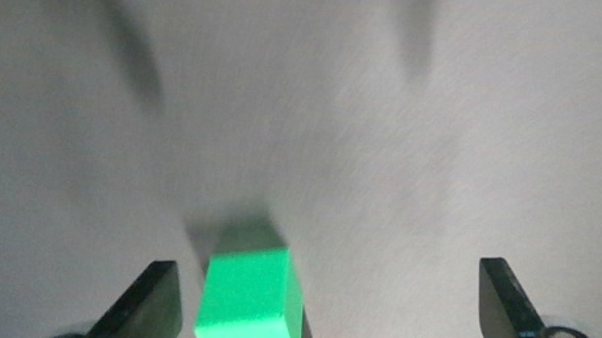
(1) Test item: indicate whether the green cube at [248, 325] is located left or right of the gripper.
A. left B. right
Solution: A. left
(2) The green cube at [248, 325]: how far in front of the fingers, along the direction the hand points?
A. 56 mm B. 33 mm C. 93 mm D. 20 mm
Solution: D. 20 mm
